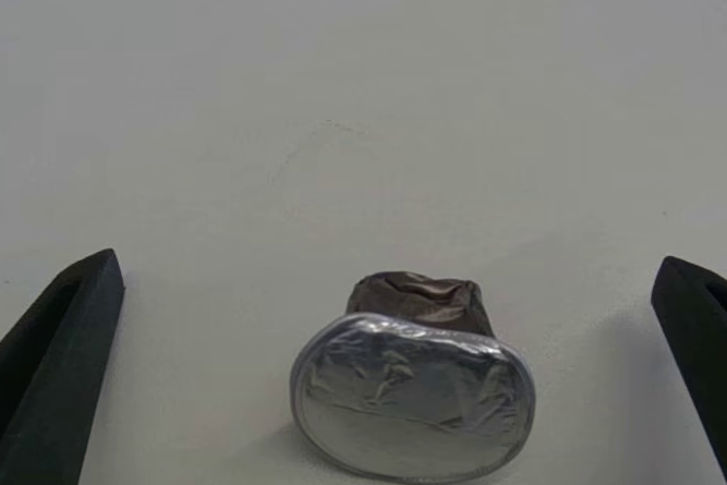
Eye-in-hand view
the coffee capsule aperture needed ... 3.4 cm.
